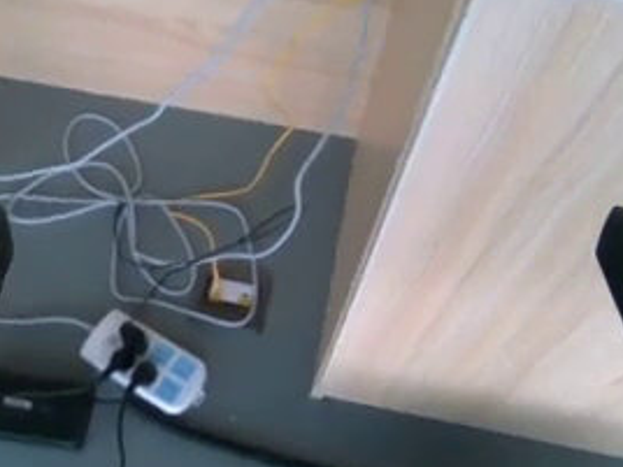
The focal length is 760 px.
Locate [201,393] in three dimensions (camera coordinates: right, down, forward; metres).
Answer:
(-0.147, 0.215, 1.035)

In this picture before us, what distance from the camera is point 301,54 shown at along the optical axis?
1.11 meters

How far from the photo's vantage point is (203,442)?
39.99 inches

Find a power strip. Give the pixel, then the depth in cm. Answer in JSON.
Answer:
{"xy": [145, 368], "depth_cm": 102.7}

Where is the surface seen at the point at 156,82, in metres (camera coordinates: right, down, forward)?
(-0.236, -0.230, 1.196)

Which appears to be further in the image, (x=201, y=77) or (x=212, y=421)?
(x=201, y=77)

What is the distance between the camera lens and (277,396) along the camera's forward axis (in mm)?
1053

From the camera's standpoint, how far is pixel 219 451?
1.01 m

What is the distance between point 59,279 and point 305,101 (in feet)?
1.47

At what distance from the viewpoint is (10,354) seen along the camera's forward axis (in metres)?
1.03

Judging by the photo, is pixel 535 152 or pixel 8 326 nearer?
pixel 535 152

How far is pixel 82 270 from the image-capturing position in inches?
42.90

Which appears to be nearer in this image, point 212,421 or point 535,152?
point 535,152

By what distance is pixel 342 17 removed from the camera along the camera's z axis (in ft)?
3.44

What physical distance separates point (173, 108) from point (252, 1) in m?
0.26

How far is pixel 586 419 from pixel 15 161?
0.86 metres

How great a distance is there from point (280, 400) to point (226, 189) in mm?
329

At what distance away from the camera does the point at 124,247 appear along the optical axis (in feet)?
3.64
